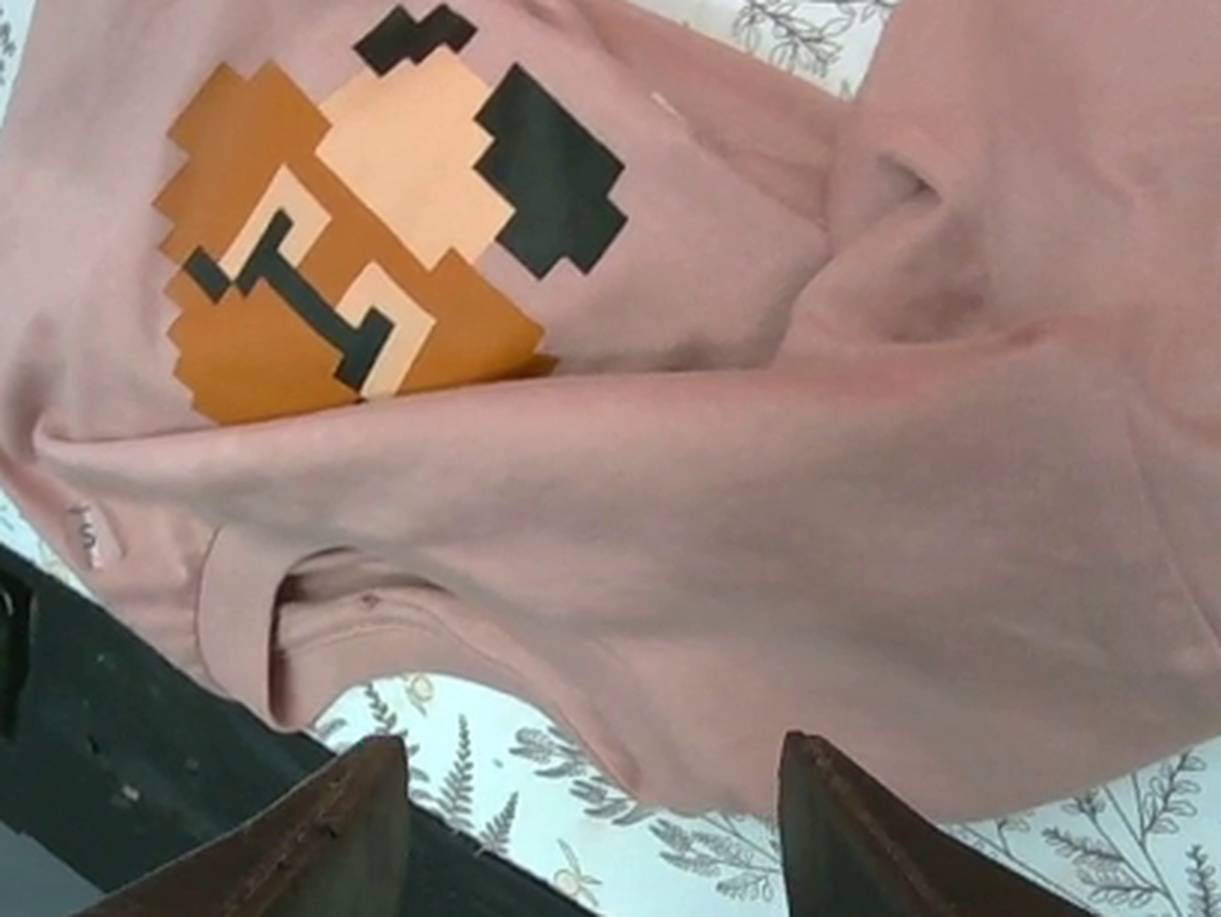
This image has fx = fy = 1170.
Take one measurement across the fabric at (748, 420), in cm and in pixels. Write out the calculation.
Real size ≈ 16.4 cm
Opposite edges: (748, 64), (748, 808)
Apparent size = 808 − 64 = 744 px
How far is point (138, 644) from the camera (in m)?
0.429
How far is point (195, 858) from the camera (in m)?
0.100
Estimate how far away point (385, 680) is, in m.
0.364
